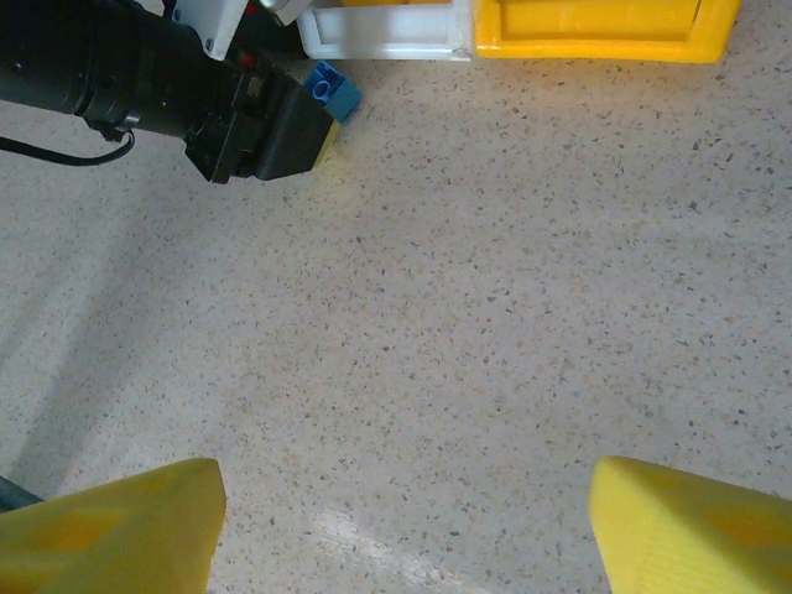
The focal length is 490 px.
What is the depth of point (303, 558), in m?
0.301
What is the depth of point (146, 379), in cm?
38.3
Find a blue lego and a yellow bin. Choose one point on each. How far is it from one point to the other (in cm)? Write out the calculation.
Blue lego: pixel (328, 86), depth ≈ 31.3 cm
Yellow bin: pixel (620, 30), depth ≈ 23.1 cm
Offset across the image ≈ 15.3 cm
Depth offset = 31.3 - 23.1 = 8.2 cm
Distance = √(offset across the image² + depth offset²) = √(15.3² + 8.2²) = 17.4 cm
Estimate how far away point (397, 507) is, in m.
0.280
